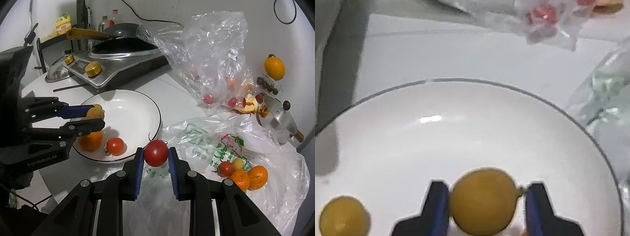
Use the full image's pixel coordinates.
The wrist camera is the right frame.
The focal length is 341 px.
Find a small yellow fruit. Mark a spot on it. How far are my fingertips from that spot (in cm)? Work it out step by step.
Where the fingertips would meet: at (483, 197), depth ~ 13.1 cm
Small yellow fruit: at (484, 201), depth ~ 11.1 cm
Forward = object depth - fingertip depth = 11.1 - 13.1 = -2.0 cm
Right of the fingertips ~ 0.0 cm
Down from the fingertips ~ -0.4 cm
Straight-line distance = sqrt(forward**2 + right**2 + down**2) = sqrt((-2.0)**2 + 0.0**2 + (-0.4)**2) = 2.0 cm
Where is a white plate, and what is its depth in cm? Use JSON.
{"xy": [398, 133], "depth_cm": 21.3}
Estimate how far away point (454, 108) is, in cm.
22.1
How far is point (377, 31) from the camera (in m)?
0.346
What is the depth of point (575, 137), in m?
0.192
